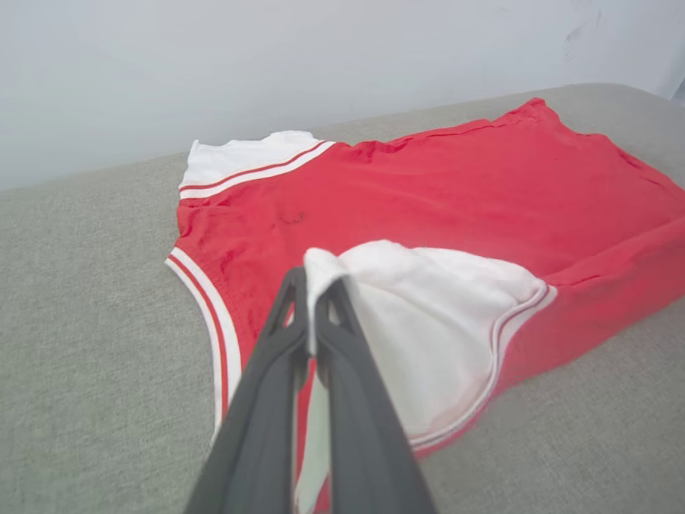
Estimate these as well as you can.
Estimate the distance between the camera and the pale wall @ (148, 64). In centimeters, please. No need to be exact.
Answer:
around 47 centimeters
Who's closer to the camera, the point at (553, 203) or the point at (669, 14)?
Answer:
the point at (553, 203)
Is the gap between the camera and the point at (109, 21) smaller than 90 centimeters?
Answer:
yep
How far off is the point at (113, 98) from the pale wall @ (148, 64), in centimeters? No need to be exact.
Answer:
around 7 centimeters
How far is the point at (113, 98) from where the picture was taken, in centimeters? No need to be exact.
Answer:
around 48 centimeters
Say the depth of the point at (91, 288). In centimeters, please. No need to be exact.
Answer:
around 25 centimeters
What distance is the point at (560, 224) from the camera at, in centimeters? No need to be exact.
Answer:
around 30 centimeters
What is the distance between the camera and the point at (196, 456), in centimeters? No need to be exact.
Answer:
around 18 centimeters
